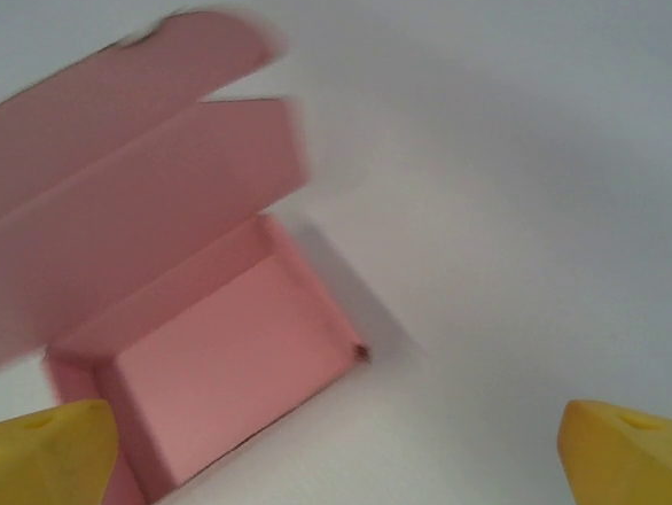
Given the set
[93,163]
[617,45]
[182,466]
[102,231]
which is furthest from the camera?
[617,45]

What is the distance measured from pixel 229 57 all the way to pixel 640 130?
0.289 m

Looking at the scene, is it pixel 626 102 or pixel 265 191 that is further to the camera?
pixel 626 102

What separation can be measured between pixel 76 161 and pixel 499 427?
237 millimetres

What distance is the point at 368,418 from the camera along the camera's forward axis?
250 mm

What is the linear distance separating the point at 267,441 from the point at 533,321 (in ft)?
0.549

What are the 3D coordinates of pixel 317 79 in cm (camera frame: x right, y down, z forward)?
(-1.6, -14.5, 37.5)

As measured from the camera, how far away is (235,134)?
207 millimetres

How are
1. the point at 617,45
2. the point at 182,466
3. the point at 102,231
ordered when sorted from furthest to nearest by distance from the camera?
the point at 617,45, the point at 182,466, the point at 102,231

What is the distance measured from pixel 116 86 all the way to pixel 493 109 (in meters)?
0.270

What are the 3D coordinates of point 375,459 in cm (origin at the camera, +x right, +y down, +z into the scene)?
(2.1, 11.1, 24.0)

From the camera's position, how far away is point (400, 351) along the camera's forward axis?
26.4 centimetres

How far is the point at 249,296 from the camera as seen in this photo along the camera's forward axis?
292mm

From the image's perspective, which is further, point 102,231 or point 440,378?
point 440,378

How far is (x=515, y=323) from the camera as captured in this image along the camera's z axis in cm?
26.2

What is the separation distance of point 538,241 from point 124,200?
0.239 metres

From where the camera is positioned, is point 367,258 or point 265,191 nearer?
point 265,191

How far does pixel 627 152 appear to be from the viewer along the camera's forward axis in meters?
0.303

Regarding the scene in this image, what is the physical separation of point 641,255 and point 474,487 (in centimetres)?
17.0

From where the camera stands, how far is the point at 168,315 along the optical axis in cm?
28.5

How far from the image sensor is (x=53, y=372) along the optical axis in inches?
9.53

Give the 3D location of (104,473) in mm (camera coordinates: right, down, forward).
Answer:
(-47, 45, 90)

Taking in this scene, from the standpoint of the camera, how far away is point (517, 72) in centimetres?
34.8
